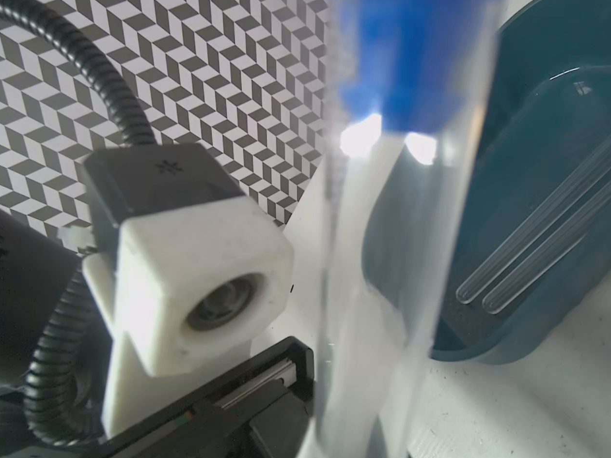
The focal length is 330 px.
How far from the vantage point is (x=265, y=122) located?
562 millimetres

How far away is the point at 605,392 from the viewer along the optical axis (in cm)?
16.6

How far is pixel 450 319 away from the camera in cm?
25.3

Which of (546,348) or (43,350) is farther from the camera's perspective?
(546,348)

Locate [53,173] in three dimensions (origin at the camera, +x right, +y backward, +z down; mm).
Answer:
(-357, -482, -72)

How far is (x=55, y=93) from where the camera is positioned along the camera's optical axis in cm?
45.7

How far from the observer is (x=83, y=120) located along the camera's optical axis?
1.562 feet

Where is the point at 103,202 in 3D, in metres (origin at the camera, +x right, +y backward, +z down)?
(-0.040, -0.067, -0.005)

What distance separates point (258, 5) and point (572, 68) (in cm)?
42.9

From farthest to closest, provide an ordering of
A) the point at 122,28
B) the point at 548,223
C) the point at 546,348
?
1. the point at 122,28
2. the point at 548,223
3. the point at 546,348

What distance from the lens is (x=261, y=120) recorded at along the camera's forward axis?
0.559 meters

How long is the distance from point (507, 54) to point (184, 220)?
301 millimetres

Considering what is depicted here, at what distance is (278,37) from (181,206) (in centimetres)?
54.3

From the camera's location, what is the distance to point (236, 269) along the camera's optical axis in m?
0.063

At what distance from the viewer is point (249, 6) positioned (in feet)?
1.669

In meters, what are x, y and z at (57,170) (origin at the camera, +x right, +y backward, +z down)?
(-0.352, -0.483, -0.076)

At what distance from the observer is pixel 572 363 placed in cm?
18.2

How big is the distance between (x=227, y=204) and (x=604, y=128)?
28.7 centimetres

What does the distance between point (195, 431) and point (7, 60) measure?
54.1cm

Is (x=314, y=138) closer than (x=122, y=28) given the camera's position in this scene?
No

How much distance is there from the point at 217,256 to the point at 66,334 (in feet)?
0.196

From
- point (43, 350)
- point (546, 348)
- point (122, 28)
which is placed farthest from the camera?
point (122, 28)
